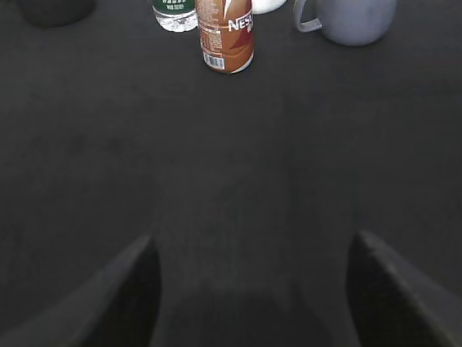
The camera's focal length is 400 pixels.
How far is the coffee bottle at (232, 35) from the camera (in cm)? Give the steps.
True span: about 4.6 cm
Endpoints: (200, 37), (253, 34)
Apparent span = sqrt((253 - 200)^2 + (37 - 34)^2) = 53 px
Depth = focal length * true span / apparent span = 400 * 4.6 / 53 = 34.7 cm
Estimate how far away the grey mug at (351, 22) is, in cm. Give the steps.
True span: about 9.2 cm
Endpoints: (295, 22), (391, 22)
Apparent span = 391 - 295 = 96 px
Depth = focal length * true span / apparent span = 400 * 9.2 / 96 = 38.3 cm
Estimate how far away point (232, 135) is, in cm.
32.9
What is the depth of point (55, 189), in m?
0.302
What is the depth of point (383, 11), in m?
0.375
